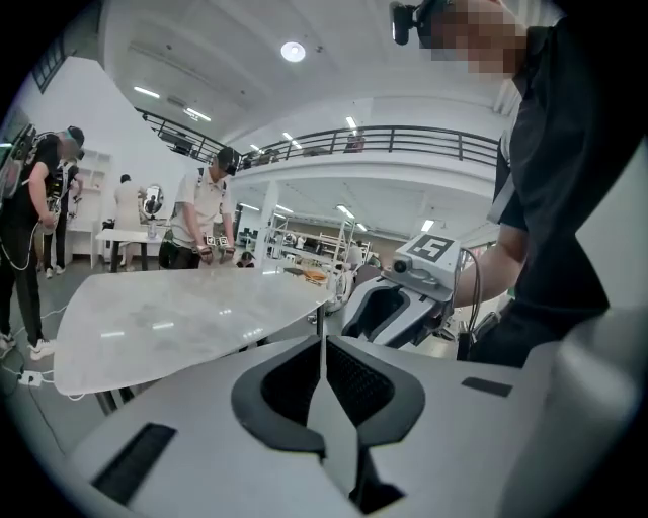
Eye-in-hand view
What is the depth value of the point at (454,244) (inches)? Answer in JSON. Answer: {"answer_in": 6.6}
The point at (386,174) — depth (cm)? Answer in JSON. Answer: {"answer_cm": 219.9}
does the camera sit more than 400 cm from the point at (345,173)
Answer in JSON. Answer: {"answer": false}
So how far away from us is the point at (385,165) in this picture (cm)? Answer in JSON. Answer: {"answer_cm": 218.6}
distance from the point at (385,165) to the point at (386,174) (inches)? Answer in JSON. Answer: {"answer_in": 6.6}
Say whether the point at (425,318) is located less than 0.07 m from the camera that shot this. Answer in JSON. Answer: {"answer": false}
